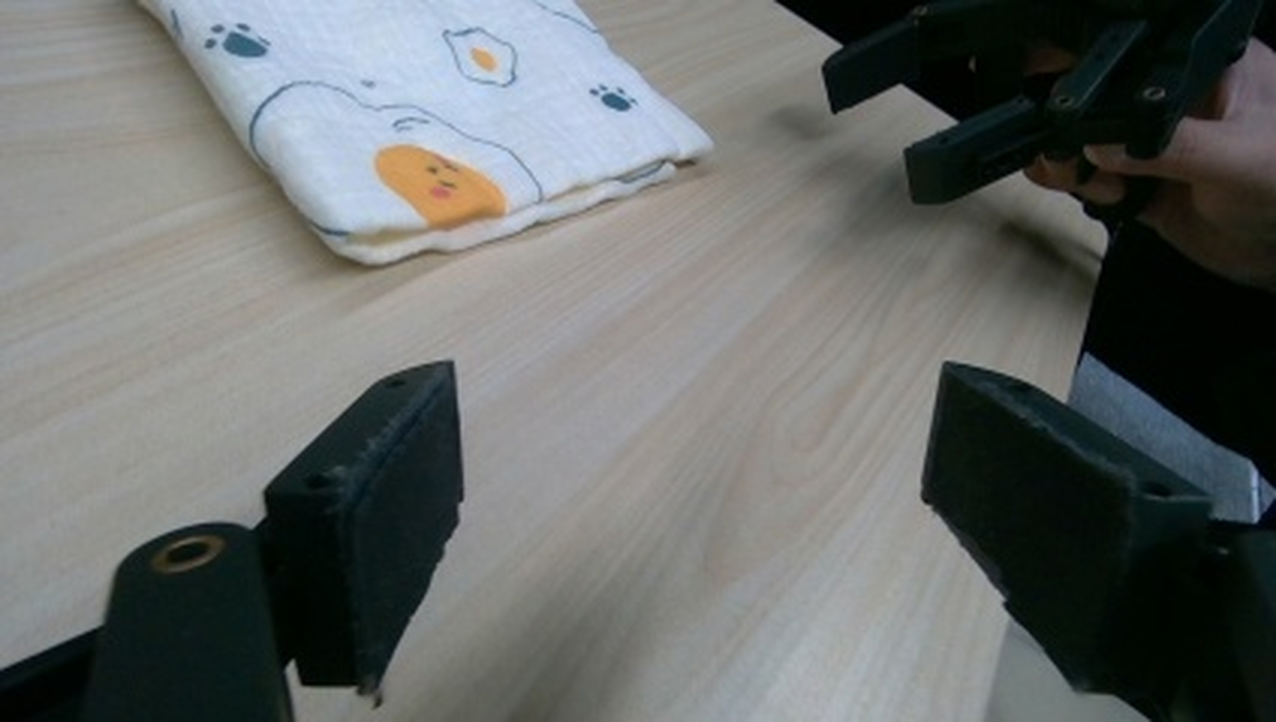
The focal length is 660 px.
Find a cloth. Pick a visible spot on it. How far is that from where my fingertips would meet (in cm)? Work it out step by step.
Where the fingertips would meet: at (694, 404), depth ≈ 11.4 cm
Cloth: at (422, 103), depth ≈ 20.7 cm
Forward = object depth - fingertip depth = 20.7 - 11.4 = 9.3 cm
Right of the fingertips ≈ -7.8 cm
Down from the fingertips ≈ -9.0 cm
Total distance = √(forward² + right² + down²) = √(9.3² + (-7.8)² + (-9.0)²) = 15.1 cm
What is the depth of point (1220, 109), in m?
0.235
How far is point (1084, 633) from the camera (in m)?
0.068
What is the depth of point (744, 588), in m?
0.156
